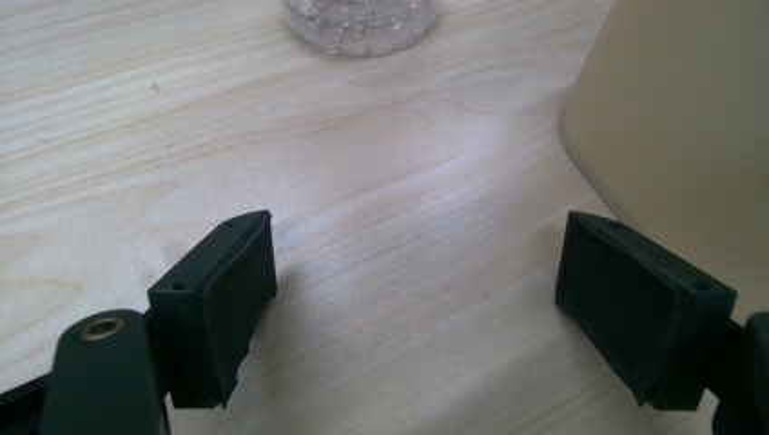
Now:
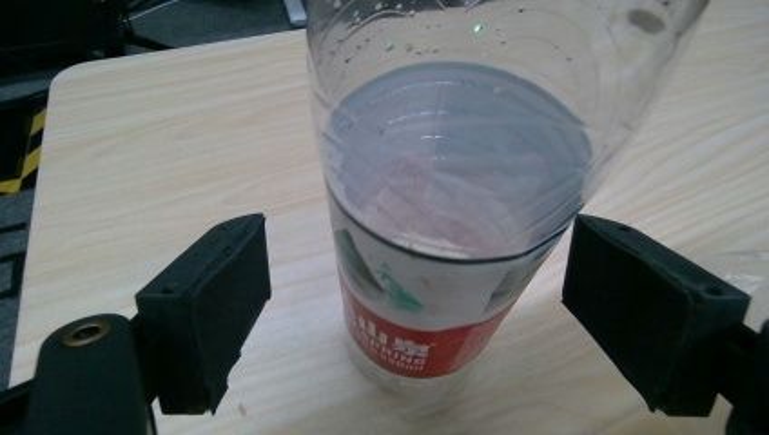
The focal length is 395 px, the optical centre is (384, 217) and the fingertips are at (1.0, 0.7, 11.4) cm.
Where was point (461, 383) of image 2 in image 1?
[424, 51]
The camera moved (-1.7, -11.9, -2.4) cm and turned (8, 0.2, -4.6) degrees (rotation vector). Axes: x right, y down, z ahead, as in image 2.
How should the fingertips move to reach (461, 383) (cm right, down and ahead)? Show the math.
In image 1: (424, 51)
Lens distortion: small
Without the rotation = (424, 51) rotated by (-8, -0.2, 4.6) degrees = (431, 116)
Disparity in y = 116 - 383 = -267 px
Pixels from centre = 116 - 217 = -101 px
Depth = (focal length × move down - pixels from centre × move ahead) / disparity = (395 × (-11.9) - (-101) × (-2.4)) / (-267) = (-4700.5 - 242.4) / (-267) = -4942.9 / (-267) = 18.5 cm
Right of the camera = (x - centre x) × depth / focal length = (461 - 384) × 18.5 / 395 = 3.6 cm
Down from the camera = (y - centre y) × depth / focal length = (383 - 217) × 18.5 / 395 = 7.8 cm
Offset = (right, down, depth) - fingertips = (3.6, 7.8, 18.5) - (1.0, 0.7, 11.4) = (2.6, 7.1, 7.1) cm
Between the fingers? no
